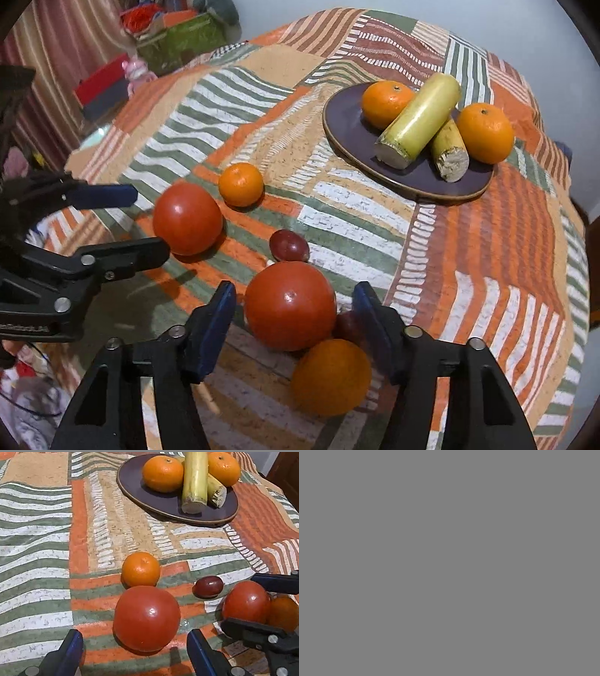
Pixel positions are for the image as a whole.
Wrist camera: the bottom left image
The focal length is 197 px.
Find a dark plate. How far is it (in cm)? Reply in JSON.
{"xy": [132, 487], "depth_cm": 25.0}
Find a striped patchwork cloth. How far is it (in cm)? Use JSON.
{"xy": [24, 536], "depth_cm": 19.8}
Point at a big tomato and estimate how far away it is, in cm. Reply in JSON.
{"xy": [146, 617], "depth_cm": 12.3}
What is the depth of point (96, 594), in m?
0.171
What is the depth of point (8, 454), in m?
0.272
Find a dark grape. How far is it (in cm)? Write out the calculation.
Location: (208, 587)
Opposite edges: (207, 576), (208, 598)
Size in pixels = √((208 − 207)² + (598 − 576)²) = 22 px
Physical size ≈ 2.0 cm
Depth = focal length × physical size ÷ size in pixels = 197 × 2.0 ÷ 22 = 17.9 cm
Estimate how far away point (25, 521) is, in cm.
20.8
